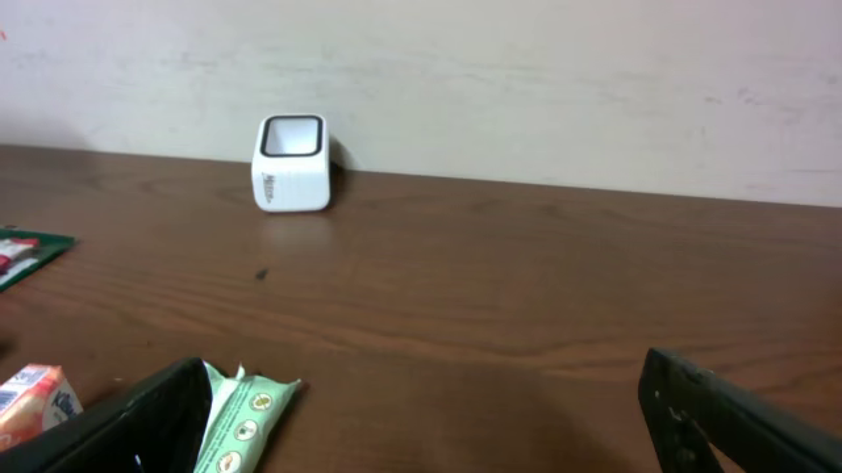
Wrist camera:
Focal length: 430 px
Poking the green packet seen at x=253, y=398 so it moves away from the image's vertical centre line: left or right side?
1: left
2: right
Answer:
2
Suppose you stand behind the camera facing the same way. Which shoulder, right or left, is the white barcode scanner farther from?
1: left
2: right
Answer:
2
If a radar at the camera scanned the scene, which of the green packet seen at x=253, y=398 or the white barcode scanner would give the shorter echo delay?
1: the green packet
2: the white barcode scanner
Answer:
1
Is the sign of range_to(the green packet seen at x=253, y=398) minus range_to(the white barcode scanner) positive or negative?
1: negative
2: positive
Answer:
1
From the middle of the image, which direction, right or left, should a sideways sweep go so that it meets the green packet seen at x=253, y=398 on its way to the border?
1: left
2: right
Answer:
1
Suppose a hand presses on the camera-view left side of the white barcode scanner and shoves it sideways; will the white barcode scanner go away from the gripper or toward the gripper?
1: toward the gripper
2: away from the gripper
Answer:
1
